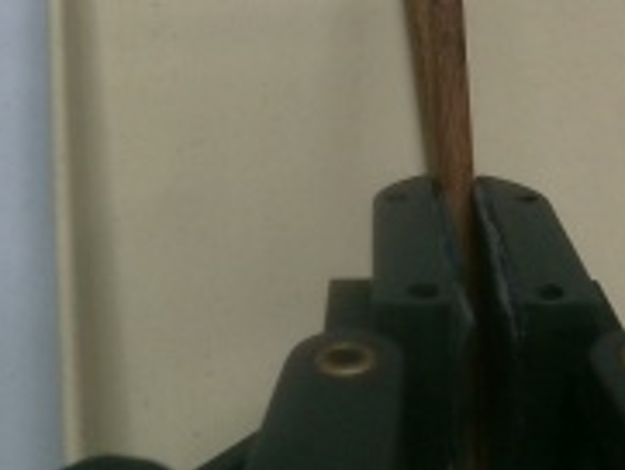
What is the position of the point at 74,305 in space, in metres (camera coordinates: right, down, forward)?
(-0.040, 0.012, 0.132)

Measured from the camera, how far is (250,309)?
14.9 centimetres

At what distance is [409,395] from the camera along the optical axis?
7.8 cm

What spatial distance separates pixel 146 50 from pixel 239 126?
0.03 m

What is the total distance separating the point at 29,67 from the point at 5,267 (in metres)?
0.05

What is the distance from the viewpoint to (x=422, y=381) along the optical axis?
3.06 inches

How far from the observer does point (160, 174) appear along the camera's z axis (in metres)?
0.16

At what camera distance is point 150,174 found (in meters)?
0.16

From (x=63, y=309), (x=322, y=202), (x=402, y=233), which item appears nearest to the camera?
(x=402, y=233)

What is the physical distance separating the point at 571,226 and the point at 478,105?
0.04 m

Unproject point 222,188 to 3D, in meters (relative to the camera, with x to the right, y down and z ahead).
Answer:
(-0.018, -0.010, 0.159)

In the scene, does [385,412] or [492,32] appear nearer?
[385,412]

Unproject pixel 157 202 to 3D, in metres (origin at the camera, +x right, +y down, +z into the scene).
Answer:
(-0.031, -0.007, 0.154)

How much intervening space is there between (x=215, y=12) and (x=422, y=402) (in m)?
0.13

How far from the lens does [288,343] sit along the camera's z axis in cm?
14.7

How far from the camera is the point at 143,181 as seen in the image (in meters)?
0.16

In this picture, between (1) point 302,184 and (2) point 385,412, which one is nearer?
(2) point 385,412

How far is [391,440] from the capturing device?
62 mm

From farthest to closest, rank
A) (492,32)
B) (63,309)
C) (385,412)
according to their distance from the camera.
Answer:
1. (492,32)
2. (63,309)
3. (385,412)

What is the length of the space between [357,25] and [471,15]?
33mm

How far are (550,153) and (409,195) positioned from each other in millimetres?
88

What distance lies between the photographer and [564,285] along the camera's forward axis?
0.08 m

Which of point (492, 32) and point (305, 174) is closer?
point (305, 174)
